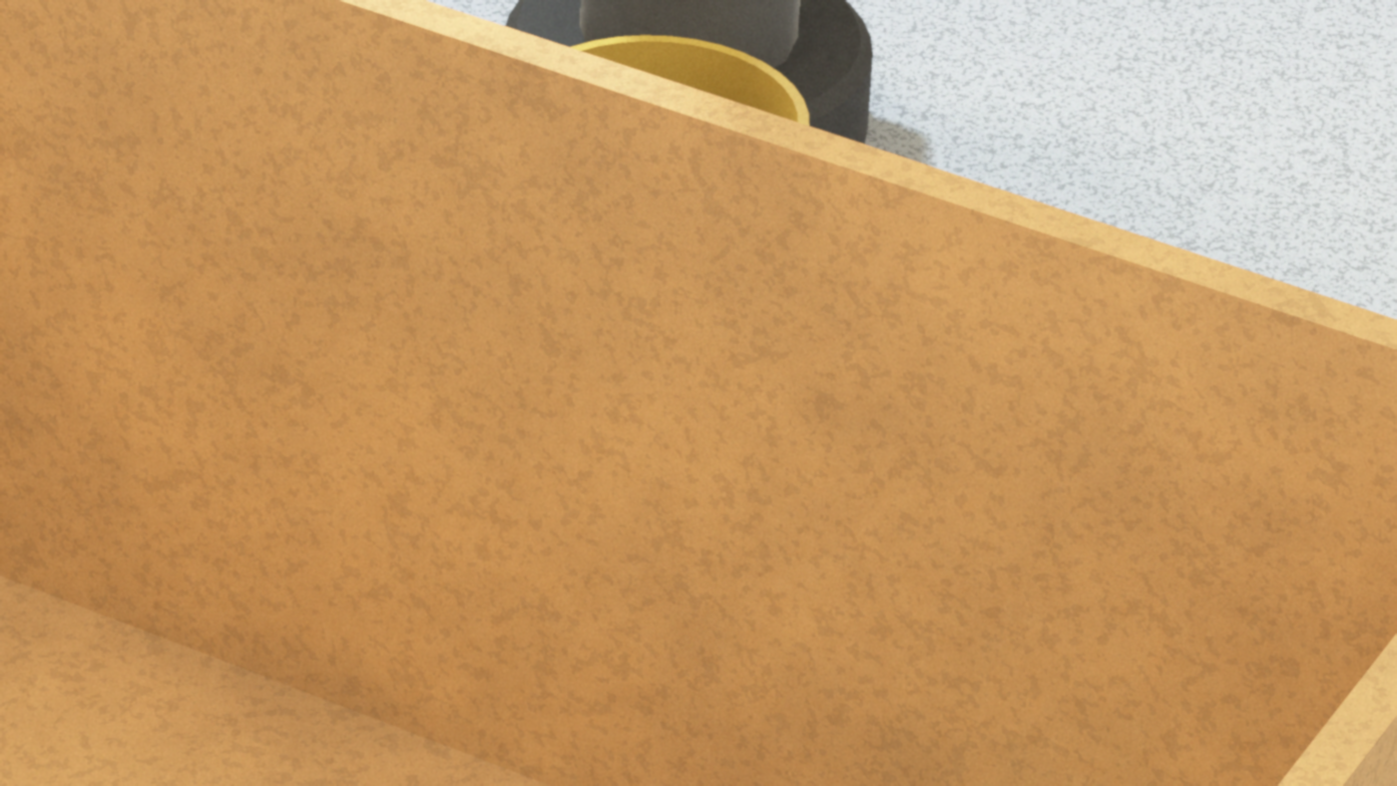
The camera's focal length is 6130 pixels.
depth check: the surface at (987, 5) vs the surface at (995, 712), which is farther
Use a full sentence.
=> When the surface at (987, 5) and the surface at (995, 712) are compared by camera distance, the farther is the surface at (987, 5).
The surface at (850, 474) — depth? [cm] Use a full sentence.
=> The distance from the camera to the surface at (850, 474) is 149 cm.
Estimate depth: the surface at (328, 778). [cm] Use a full sentence.
=> The estimated depth of the surface at (328, 778) from the camera is 159 cm.
